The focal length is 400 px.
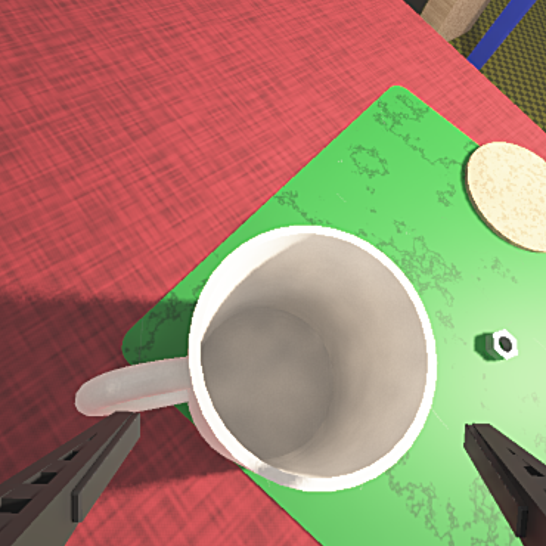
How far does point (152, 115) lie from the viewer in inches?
10.49

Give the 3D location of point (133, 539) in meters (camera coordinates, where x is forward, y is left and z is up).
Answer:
(0.193, 0.057, -0.111)

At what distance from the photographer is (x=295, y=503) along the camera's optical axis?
0.206 meters

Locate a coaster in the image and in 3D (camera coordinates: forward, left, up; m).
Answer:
(521,198), at (0.299, -0.198, 0.059)

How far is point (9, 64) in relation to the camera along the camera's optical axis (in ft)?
0.851

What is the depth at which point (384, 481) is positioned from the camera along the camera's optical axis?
0.216 m

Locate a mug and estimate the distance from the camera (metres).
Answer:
(295, 362), 0.224 metres

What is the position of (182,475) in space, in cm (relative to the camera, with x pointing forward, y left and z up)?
(20.3, 4.0, -9.1)

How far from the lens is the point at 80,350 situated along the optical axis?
0.698 ft

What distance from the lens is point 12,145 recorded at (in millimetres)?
242

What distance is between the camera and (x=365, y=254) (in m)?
0.145

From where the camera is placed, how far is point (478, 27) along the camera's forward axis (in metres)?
1.682

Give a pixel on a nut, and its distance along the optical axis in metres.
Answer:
(506, 343), 0.252 metres
